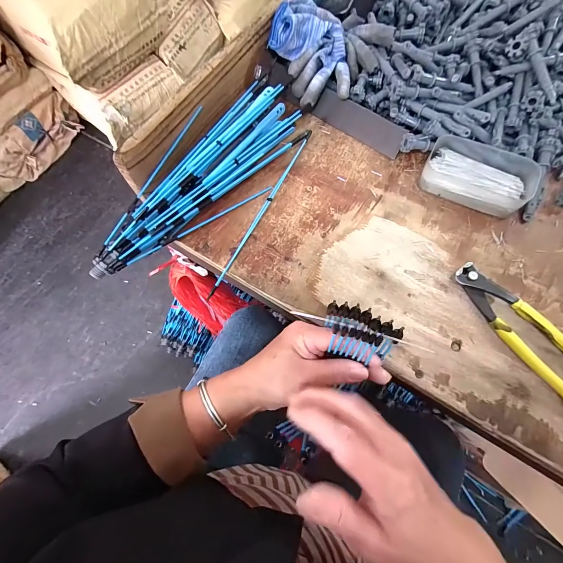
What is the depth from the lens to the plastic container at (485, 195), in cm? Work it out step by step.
Opposite edges: (427, 158), (535, 194)
Actual size across the line of sight ≈ 13.7 cm
Apparent size = sqrt((535 - 427)^2 + (194 - 158)^2) = 114 px
Focal length ≈ 300 px
Depth = focal length * actual size / apparent size = 300 * 13.7 / 114 = 36.1 cm
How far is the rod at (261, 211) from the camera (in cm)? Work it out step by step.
Opposite edges: (310, 130), (209, 298)
Actual size across the line of sight ≈ 24.4 cm
Apparent size = sqrt((310 - 209)^2 + (298 - 130)^2) = 196 px
Depth = focal length * actual size / apparent size = 300 * 24.4 / 196 = 37.3 cm
